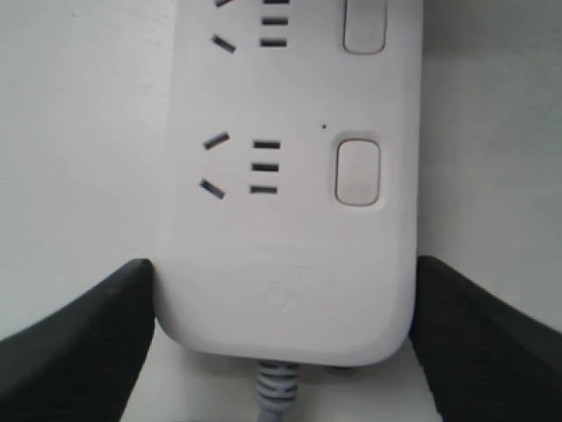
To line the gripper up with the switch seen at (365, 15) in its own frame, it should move 2.2 cm right and 7.5 cm up.
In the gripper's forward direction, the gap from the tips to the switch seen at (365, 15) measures 2.8 cm.
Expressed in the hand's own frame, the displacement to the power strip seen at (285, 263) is 0.0 cm right, 1.6 cm up and 0.4 cm back.
